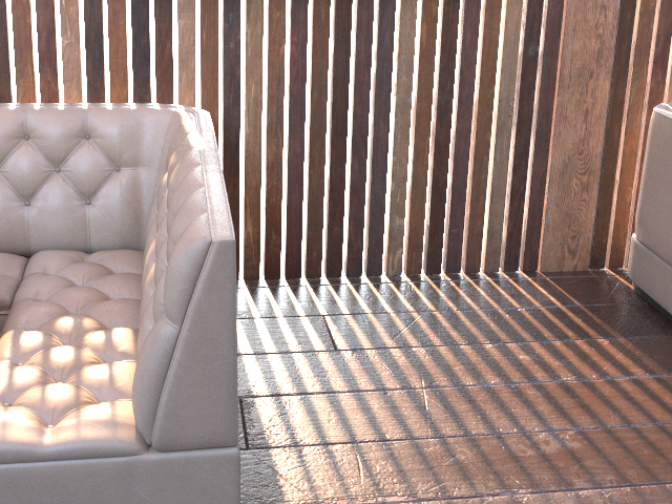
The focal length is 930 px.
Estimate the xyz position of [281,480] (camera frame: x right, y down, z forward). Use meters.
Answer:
(-0.16, 0.69, 2.89)

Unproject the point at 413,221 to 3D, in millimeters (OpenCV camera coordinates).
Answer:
(359, -146, 4342)

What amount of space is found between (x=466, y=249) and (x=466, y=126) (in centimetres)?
60

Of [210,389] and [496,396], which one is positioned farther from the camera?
[496,396]

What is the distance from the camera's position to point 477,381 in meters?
3.51

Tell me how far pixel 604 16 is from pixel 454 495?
235 centimetres

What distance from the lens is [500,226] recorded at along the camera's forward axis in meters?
4.43

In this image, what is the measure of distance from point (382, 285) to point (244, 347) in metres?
0.88

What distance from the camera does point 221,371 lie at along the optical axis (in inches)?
98.2

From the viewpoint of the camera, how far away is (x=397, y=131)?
4.17 m

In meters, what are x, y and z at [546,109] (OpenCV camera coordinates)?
(0.97, -0.66, 4.26)

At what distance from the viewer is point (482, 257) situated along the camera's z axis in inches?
178

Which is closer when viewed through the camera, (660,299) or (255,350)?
(255,350)

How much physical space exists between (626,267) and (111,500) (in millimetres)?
2961

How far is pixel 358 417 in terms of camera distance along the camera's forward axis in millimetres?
3242

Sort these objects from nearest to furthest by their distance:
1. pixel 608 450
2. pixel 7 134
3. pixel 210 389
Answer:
pixel 210 389 → pixel 608 450 → pixel 7 134

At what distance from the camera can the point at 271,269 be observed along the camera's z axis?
170 inches

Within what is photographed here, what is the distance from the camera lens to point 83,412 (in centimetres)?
260

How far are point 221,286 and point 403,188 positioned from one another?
2.00 m

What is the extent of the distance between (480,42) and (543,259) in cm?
111

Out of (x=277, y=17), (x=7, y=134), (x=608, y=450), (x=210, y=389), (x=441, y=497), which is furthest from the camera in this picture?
(x=277, y=17)

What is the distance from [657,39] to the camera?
13.9 feet
